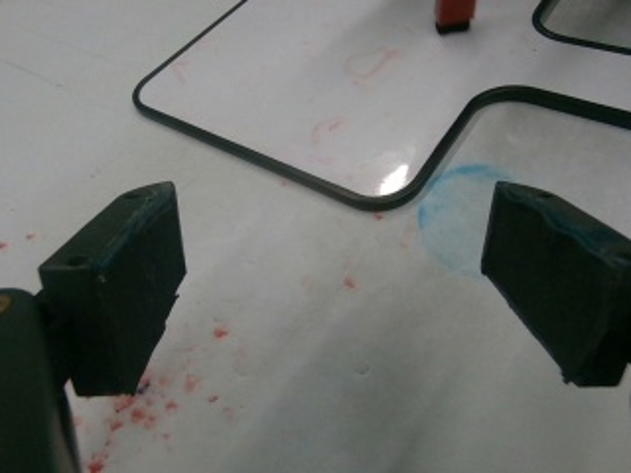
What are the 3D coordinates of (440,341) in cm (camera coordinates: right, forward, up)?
(3.8, 12.9, -3.2)

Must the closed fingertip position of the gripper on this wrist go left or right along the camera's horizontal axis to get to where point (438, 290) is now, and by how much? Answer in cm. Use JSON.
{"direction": "right", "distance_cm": 3.6}

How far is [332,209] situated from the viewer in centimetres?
16.3

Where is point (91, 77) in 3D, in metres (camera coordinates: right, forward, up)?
(-0.128, 0.243, 0.091)

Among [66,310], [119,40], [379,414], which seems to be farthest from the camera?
[119,40]

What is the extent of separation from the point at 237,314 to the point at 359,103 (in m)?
0.107

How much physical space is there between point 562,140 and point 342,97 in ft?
0.302

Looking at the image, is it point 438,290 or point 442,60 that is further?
point 442,60

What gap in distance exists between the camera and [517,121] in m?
0.174

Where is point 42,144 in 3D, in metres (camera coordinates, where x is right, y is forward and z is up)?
(-0.138, 0.214, 0.046)

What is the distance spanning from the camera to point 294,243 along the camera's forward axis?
15.7 centimetres

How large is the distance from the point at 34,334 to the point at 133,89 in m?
0.196

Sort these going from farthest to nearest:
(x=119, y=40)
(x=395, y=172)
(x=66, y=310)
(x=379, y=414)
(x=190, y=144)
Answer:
(x=119, y=40) > (x=190, y=144) > (x=395, y=172) > (x=379, y=414) > (x=66, y=310)

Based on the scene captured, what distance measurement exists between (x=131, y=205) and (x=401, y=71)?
149 millimetres

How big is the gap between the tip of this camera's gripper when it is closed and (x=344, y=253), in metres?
0.046

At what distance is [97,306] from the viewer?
7.4 cm

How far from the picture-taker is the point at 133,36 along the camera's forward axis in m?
0.263

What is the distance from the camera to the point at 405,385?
0.123 m

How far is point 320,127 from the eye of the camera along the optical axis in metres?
0.185

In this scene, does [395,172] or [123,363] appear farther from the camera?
[395,172]

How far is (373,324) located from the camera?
0.135 metres

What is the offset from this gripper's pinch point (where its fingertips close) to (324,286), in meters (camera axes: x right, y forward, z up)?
(-0.001, 0.037, -0.022)

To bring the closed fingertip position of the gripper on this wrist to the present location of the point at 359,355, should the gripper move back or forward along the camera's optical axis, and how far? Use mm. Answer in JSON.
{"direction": "forward", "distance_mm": 22}

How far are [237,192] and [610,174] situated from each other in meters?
0.139

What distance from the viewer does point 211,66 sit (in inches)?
8.87

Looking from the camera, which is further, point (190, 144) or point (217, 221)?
point (190, 144)

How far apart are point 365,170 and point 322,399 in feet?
0.284
